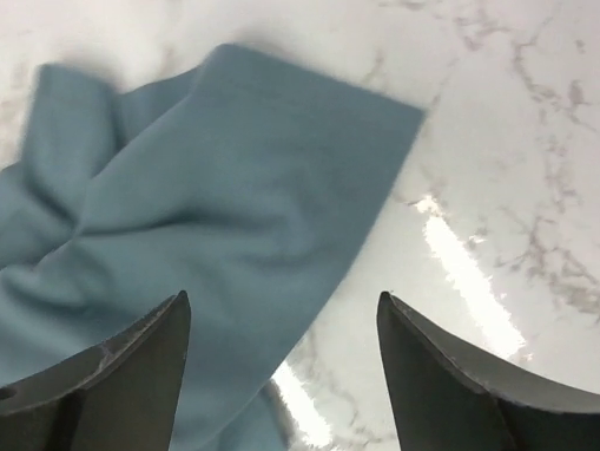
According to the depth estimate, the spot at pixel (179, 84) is 0.247 meters from the camera.
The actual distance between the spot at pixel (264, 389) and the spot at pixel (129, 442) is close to 0.163 meters.
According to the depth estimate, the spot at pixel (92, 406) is 0.075 meters from the camera.
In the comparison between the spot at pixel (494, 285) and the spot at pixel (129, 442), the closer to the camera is the spot at pixel (129, 442).
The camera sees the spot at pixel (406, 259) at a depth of 0.234 meters.
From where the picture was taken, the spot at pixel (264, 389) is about 0.248 meters away.
